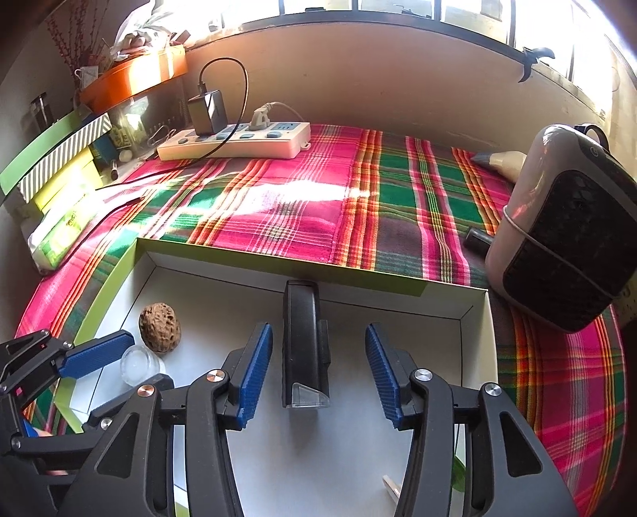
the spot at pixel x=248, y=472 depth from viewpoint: 8.9 cm
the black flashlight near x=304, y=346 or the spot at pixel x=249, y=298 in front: the black flashlight near x=304, y=346
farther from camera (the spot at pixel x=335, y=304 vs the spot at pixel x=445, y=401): the spot at pixel x=335, y=304
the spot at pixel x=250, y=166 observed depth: 27.1 cm
